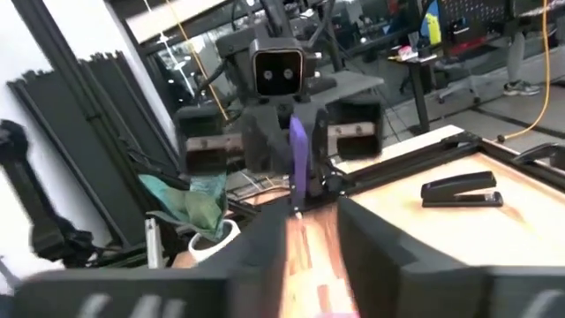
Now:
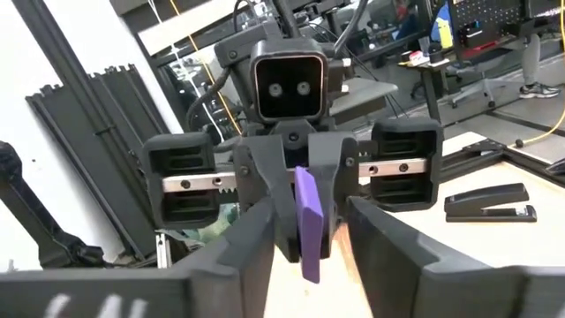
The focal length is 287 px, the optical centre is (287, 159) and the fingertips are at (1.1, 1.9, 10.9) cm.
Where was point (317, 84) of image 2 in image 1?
[297, 71]
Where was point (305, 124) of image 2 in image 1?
[291, 99]
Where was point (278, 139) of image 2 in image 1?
[273, 108]
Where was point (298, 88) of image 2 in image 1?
[284, 74]
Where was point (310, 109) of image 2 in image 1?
[293, 89]
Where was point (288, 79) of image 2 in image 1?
[277, 67]
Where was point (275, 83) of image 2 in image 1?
[268, 70]
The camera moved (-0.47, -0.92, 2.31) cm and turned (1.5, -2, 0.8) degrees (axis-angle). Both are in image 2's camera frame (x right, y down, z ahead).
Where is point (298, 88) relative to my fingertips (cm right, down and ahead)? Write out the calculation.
In image 1: (284, 74)
Lens distortion: small
With the camera's turn undone = (284, 74) rotated by (-1.5, 2, -0.8) degrees = (293, 82)
Disparity in y = 82 − 88 = -6 px, too small to triangulate
Depth ≈ 17.4 cm
Right of the camera = (x − centre x) × depth / focal length = (298 − 287) × 17.4 / 287 = 0.7 cm
Down from the camera = (y − centre y) × depth / focal length = (88 − 159) × 17.4 / 287 = -4.3 cm
Offset = (right, down, depth) − fingertips = (0.7, -4.3, 17.4) − (1.1, 1.9, 10.9) = (-0.4, -6.2, 6.5) cm
Between the fingers? no
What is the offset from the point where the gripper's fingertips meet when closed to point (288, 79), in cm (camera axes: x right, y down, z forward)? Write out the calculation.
In image 1: (277, 67)
Lens distortion: small
With the camera's turn undone = (277, 67) rotated by (-1.5, 2, -0.8) degrees = (286, 75)
Disparity in y = 75 − 79 = -4 px, too small to triangulate
Depth ≈ 17.1 cm
Right of the camera = (x − centre x) × depth / focal length = (288 − 287) × 17.1 / 287 = 0.1 cm
Down from the camera = (y − centre y) × depth / focal length = (79 − 159) × 17.1 / 287 = -4.8 cm
Offset = (right, down, depth) − fingertips = (0.1, -4.8, 17.1) − (1.1, 1.9, 10.9) = (-1.0, -6.7, 6.2) cm
Between the fingers? no
